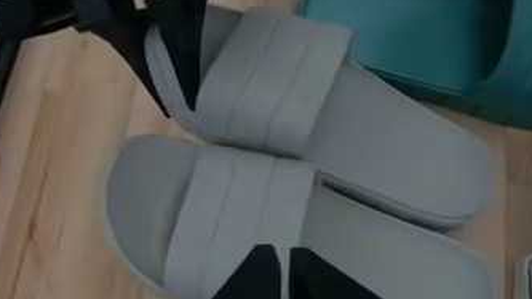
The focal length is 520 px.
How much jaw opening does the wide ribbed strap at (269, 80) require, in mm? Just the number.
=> 76
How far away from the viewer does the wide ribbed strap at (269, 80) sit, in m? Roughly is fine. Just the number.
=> 0.32
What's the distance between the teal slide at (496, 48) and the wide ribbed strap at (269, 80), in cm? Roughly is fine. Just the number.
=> 17
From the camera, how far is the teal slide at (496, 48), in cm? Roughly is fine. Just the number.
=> 37
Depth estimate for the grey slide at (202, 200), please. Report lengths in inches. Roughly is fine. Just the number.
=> 12
